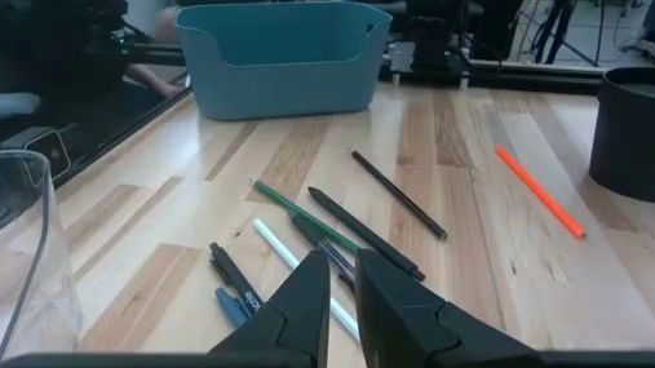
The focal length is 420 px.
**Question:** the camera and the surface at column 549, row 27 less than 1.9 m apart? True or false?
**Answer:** true

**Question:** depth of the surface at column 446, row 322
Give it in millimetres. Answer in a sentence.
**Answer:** The surface at column 446, row 322 lies at roughly 68 mm from the camera.

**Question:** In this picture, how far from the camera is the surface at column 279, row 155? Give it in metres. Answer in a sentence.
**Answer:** The estimated depth of the surface at column 279, row 155 from the camera is 0.468 m.

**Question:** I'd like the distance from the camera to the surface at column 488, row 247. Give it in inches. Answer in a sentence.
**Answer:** The surface at column 488, row 247 lies at roughly 13.5 in from the camera.

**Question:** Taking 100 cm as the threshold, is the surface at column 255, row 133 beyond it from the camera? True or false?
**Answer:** false

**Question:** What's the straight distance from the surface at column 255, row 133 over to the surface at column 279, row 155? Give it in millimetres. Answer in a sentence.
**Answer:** The surface at column 255, row 133 and the surface at column 279, row 155 are 69 mm apart.

